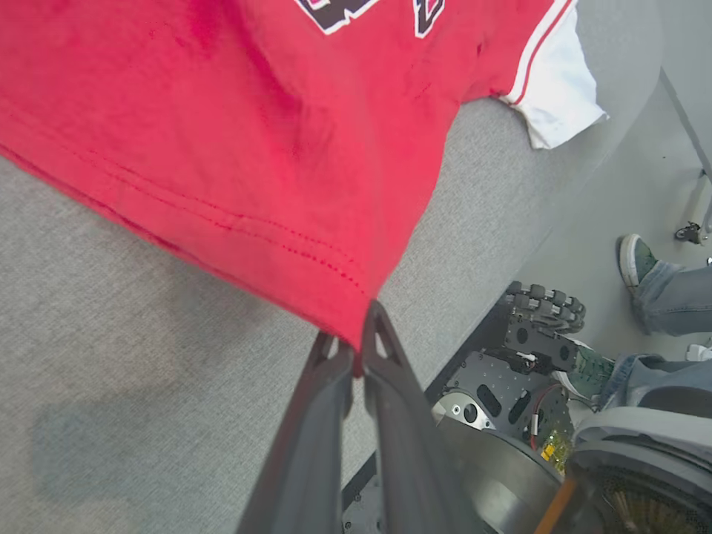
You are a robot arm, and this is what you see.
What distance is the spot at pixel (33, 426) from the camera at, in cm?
14.3 centimetres
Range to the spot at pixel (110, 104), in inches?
5.5 inches
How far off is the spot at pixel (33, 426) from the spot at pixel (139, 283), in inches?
2.8 inches
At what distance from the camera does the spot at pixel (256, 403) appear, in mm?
191 millimetres
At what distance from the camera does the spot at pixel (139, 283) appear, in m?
0.166 metres
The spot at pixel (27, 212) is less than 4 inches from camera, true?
no
